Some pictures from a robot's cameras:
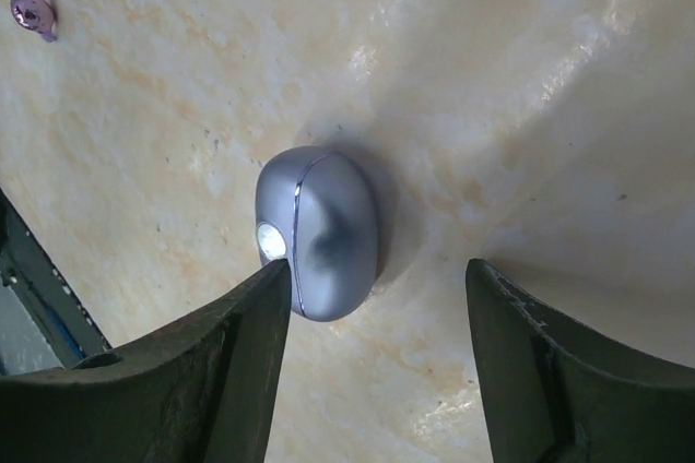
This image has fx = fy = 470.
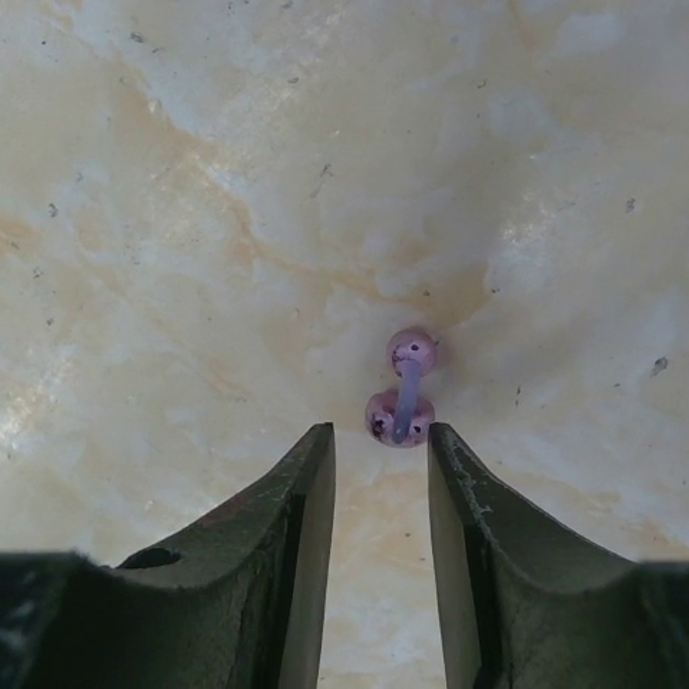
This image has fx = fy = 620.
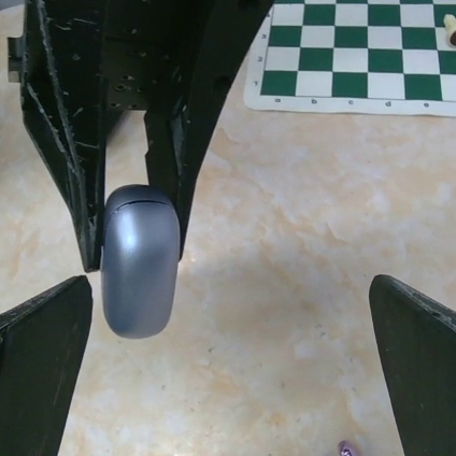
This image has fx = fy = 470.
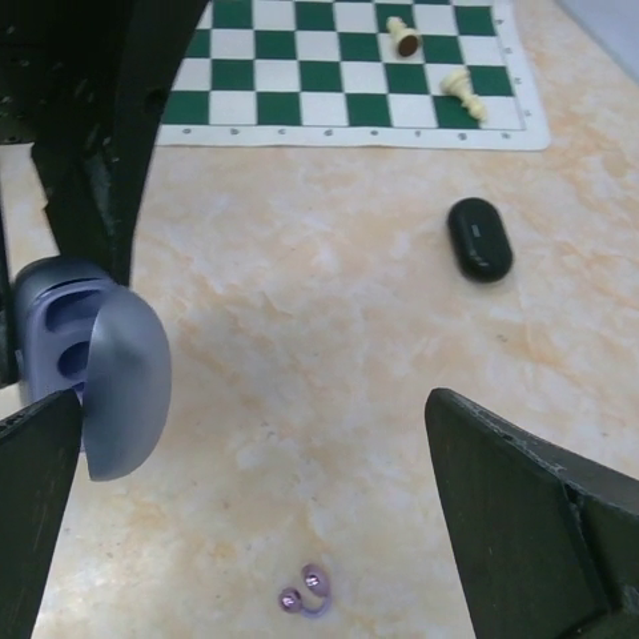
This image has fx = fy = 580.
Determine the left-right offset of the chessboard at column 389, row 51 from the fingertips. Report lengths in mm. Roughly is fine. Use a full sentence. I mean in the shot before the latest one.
The left/right gap between the gripper fingers and the chessboard at column 389, row 51 measures 165 mm to the right.
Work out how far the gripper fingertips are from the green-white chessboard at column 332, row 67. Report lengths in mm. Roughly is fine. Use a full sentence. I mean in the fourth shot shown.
The distance separating the green-white chessboard at column 332, row 67 from the fingertips is 422 mm.
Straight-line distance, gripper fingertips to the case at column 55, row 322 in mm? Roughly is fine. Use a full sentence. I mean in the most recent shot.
From the fingertips, the distance to the case at column 55, row 322 comes to 56 mm.
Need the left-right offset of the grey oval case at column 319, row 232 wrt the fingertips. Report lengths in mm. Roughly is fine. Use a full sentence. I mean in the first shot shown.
Taken left-right from the claw, the grey oval case at column 319, row 232 is located 19 mm to the left.
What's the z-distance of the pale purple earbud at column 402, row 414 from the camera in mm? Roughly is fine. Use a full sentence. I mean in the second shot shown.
The pale purple earbud at column 402, row 414 is at a depth of 164 mm.
